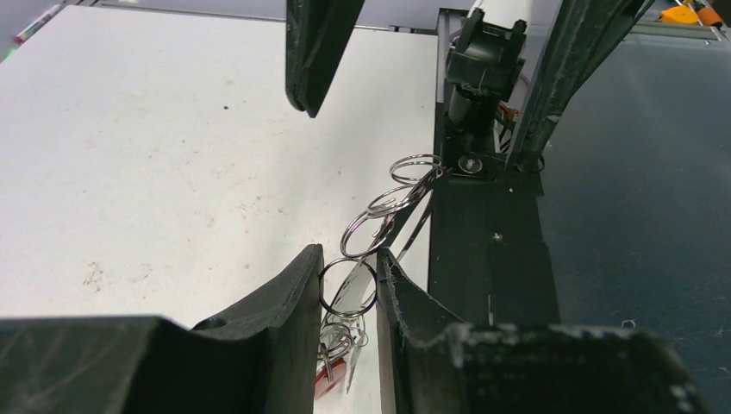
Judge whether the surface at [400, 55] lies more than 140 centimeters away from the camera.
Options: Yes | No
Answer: No
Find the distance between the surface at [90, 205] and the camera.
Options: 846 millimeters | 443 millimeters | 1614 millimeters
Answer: 443 millimeters
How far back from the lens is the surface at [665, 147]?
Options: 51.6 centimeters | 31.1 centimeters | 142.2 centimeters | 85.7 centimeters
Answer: 51.6 centimeters
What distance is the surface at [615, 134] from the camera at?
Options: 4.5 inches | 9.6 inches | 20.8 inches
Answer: 20.8 inches
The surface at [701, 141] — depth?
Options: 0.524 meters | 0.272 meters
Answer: 0.524 meters
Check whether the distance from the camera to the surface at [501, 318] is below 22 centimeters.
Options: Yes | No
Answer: No
